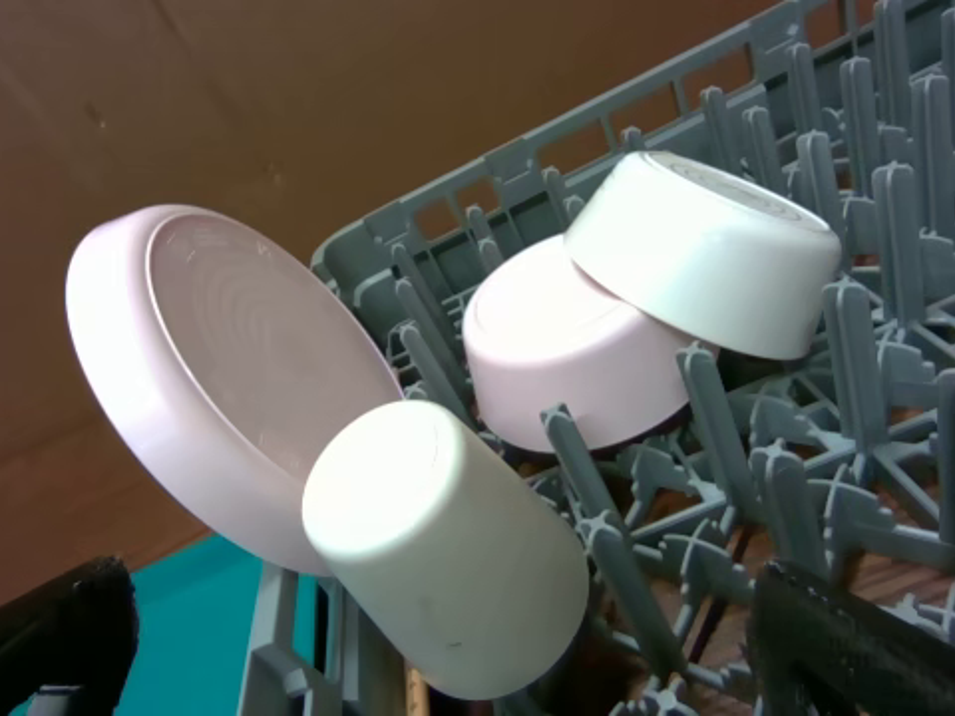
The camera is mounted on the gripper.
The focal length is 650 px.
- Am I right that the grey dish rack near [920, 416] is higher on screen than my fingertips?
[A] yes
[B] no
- A
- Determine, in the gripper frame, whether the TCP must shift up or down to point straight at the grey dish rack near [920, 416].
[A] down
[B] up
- A
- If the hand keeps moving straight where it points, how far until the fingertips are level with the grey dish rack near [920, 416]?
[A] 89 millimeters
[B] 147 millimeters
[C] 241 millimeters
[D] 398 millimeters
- B
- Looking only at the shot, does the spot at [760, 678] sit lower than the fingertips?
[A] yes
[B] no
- A
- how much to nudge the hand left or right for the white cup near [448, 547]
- 2 millimeters to the right
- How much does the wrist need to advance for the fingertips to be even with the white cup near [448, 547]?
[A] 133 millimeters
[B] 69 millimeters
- B
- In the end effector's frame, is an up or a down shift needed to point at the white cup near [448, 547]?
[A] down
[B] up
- A
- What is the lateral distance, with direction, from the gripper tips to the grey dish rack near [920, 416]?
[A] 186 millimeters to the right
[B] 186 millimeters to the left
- A
